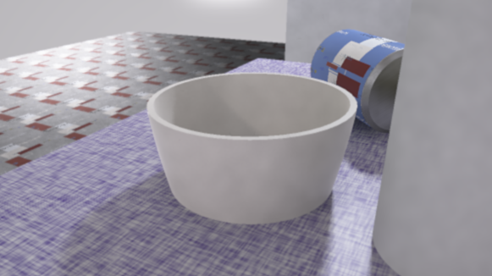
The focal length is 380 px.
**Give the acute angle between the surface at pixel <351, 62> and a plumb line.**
Approximately 34°.

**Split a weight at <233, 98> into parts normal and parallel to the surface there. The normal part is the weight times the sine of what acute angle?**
Approximately 8°.

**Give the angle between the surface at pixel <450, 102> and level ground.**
Approximately 89°.

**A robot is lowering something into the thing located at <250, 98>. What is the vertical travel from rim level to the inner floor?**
Approximately 6 centimetres.

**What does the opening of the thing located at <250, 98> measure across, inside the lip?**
Approximately 13 centimetres.

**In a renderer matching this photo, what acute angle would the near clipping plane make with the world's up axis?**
Approximately 24°.

